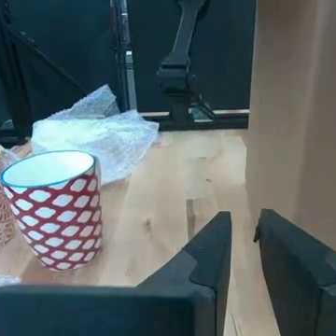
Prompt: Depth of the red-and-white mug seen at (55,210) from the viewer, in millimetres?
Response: ~295 millimetres

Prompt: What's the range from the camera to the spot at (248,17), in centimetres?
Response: ~73.6 centimetres

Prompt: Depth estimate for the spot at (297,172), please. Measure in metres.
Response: ~0.192 metres

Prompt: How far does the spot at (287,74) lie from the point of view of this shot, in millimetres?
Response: ~208 millimetres

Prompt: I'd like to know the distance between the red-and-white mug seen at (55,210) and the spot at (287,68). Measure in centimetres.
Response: ~23.5 centimetres

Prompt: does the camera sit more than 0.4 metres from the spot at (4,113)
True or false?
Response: true

